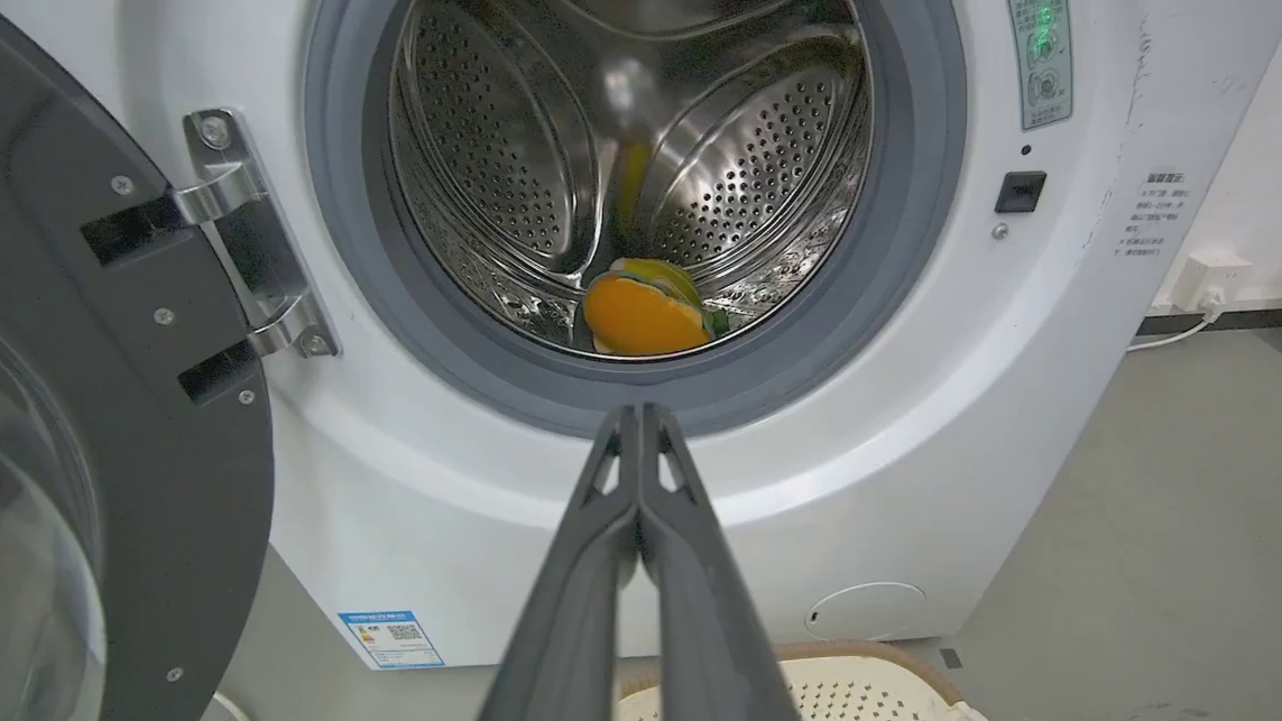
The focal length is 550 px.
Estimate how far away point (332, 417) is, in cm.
36.3
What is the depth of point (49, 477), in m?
0.211
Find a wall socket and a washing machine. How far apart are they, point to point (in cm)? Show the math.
Wall socket: pixel (1218, 270), depth ≈ 88.0 cm
Washing machine: pixel (295, 200), depth ≈ 28.6 cm
Difference in the image plane ≈ 115.5 cm
Depth difference = 88.0 − 28.6 = 59.4 cm
Distance = √(difference in the image plane² + depth difference²) = √(115.5² + 59.4²) = 129.9 cm
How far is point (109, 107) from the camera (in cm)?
23.5
